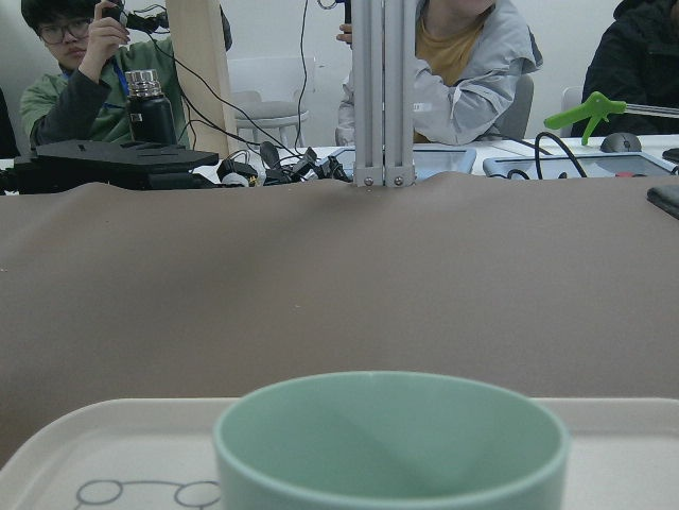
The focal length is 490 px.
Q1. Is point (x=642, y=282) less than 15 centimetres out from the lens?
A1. nope

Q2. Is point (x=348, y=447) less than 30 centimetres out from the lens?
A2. yep

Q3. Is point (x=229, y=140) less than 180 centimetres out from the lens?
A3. yep

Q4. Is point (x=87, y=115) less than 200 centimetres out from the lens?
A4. yep

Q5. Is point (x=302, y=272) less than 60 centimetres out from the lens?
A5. yep

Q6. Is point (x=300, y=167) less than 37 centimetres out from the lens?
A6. nope

